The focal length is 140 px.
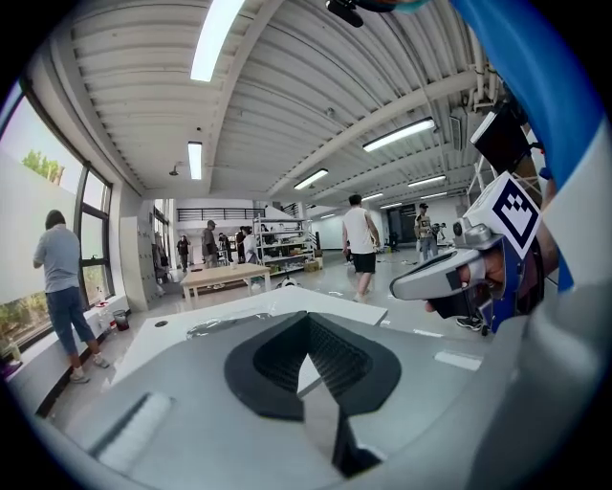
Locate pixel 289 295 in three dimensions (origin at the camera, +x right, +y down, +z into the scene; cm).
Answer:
(-8.3, 28.3, 75.0)

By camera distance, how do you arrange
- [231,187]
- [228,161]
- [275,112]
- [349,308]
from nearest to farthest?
[349,308]
[275,112]
[228,161]
[231,187]

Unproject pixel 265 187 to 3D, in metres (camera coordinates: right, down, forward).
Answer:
(-1.265, -1.801, 4.395)

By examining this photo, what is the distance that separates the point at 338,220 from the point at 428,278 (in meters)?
6.31

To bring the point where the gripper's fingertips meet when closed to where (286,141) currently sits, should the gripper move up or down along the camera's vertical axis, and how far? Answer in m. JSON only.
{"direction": "up", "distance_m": 1.953}

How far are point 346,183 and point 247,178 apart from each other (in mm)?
3159

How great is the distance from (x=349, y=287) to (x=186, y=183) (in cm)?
488.1

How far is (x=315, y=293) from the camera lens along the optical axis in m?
0.73

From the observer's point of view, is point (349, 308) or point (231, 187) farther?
point (231, 187)

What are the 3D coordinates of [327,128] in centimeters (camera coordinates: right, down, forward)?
(39.6, -197.9, 210.2)

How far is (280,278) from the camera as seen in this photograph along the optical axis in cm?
430.8

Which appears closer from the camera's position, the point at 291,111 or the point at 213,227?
the point at 291,111

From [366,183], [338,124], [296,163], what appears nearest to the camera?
[338,124]

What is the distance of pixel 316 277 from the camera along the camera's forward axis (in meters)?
4.09

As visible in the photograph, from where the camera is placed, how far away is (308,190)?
5136 mm

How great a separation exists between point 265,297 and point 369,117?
282.0cm

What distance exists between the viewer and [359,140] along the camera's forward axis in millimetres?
2454

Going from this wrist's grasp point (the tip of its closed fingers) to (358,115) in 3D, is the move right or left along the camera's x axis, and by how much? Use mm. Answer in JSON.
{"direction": "right", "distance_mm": 851}

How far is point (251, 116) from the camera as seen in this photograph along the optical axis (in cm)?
163.7

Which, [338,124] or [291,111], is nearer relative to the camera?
[291,111]

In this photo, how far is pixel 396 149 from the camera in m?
2.71

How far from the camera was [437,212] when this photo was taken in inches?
195.87

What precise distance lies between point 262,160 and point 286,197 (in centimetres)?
229.5

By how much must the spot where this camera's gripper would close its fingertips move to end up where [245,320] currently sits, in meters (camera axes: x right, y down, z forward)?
(-0.217, 0.220, 0.344)

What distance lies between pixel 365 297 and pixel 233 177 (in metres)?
4.16

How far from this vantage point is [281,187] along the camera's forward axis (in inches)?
163.11

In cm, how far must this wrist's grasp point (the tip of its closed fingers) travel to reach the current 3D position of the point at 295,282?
251.7
